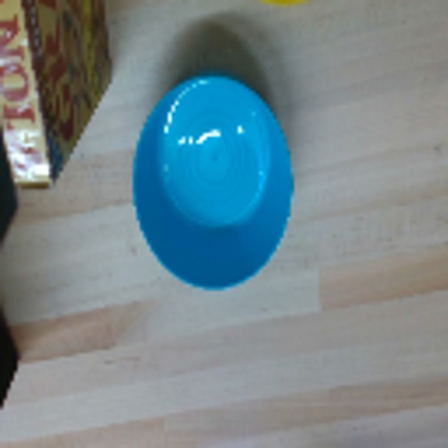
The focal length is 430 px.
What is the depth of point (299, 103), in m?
0.337
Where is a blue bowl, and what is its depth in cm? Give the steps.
Position in the image: (211, 183)
Edges: (134, 183), (292, 183)
Span in pixels = 292 - 134 = 158 px
True span: about 11.9 cm
Depth = focal length * true span / span in pixels = 430 * 11.9 / 158 = 32.4 cm
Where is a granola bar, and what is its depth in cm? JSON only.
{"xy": [50, 85], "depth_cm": 22.9}
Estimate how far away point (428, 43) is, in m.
0.327
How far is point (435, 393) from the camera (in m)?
0.430
